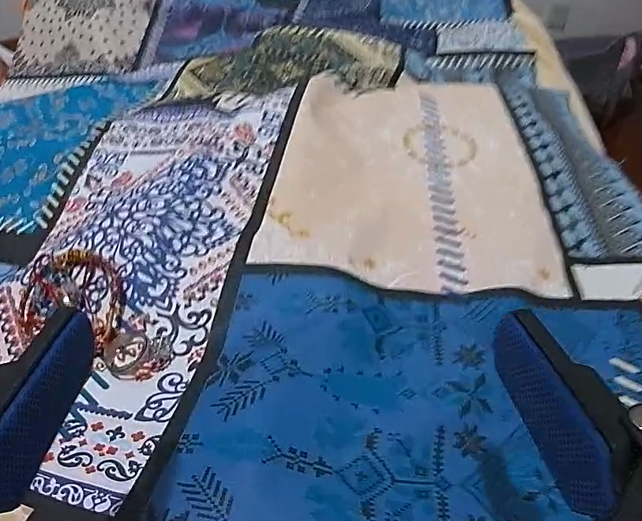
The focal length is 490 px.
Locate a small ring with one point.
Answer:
(127, 357)

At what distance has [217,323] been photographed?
204mm

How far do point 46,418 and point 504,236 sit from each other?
0.233m

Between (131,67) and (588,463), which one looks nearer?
(588,463)

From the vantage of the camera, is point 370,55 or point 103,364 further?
point 370,55

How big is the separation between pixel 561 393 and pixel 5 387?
105mm

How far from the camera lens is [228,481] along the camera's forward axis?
13.7cm

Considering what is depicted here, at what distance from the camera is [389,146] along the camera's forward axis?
325mm

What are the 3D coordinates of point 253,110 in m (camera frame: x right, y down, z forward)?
(-0.045, -0.099, 0.312)

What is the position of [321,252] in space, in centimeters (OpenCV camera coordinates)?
(0.0, -0.4, 23.4)

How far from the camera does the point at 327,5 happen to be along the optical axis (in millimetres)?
651

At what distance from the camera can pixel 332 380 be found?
17.7 centimetres

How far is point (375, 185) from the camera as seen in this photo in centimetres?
29.3

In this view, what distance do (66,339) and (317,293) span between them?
126 millimetres

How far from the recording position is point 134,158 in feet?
1.122

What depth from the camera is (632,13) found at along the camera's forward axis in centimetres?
138.0

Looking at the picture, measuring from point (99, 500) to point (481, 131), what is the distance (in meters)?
0.327

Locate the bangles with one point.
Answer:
(76, 290)

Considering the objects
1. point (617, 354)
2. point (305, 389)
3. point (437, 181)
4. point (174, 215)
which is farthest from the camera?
point (437, 181)
